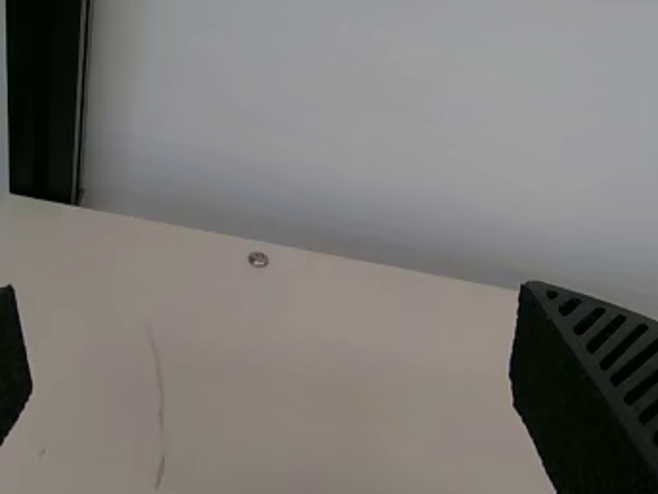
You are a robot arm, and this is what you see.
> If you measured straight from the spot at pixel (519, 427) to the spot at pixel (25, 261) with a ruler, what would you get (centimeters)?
32.1 centimeters
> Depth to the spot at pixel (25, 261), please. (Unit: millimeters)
450 millimeters
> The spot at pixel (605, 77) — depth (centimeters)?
50.0 centimeters
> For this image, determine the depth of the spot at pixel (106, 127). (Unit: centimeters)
50.7 centimeters
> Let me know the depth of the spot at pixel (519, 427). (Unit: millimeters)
462 millimeters
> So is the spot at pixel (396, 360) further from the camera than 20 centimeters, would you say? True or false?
true
